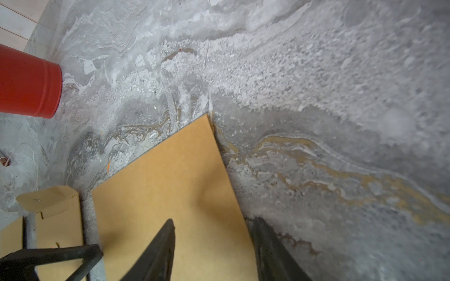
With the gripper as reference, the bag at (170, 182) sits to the left.
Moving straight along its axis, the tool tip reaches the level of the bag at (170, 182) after 1.5 in.
